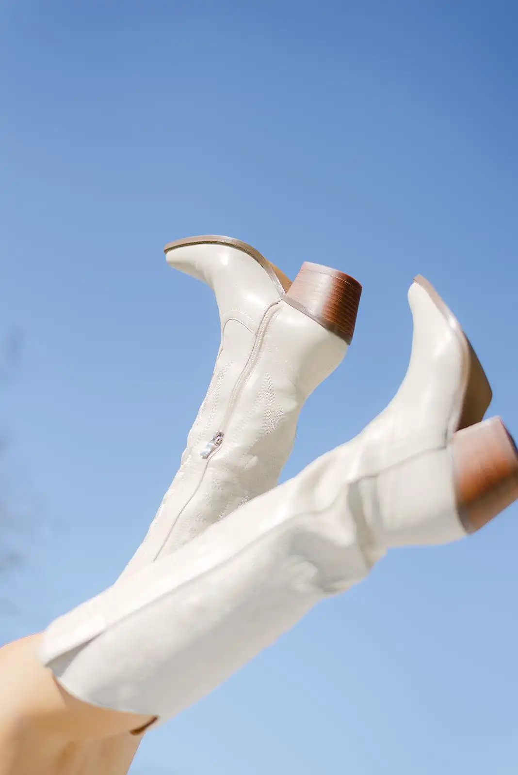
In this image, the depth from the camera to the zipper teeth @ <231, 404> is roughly 4 ft.
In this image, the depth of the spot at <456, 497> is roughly 3 ft.
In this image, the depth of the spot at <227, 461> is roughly 4 ft.
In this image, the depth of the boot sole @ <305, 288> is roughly 4 ft.
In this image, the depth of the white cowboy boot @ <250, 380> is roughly 4 ft.
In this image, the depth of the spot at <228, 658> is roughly 3 ft.
